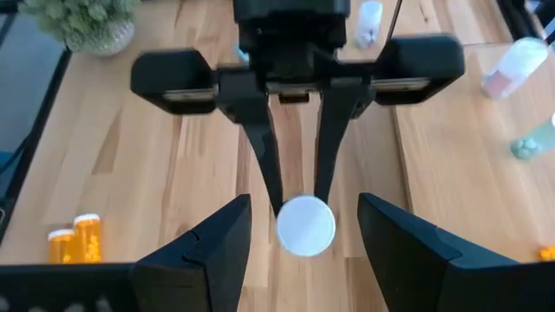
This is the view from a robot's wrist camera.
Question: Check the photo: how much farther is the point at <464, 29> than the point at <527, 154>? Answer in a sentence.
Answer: Depth difference is 14.0 centimetres.

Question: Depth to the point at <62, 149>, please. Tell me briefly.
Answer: About 42.1 centimetres from the camera.

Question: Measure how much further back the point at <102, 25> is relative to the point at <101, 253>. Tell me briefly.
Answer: Roughly 6.2 centimetres farther from the camera.

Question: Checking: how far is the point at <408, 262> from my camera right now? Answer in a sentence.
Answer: It's roughly 7.1 centimetres from the lens.

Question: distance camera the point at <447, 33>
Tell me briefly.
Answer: 43.4 centimetres.

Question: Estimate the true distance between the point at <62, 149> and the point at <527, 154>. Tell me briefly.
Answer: Approximately 60.5 centimetres.

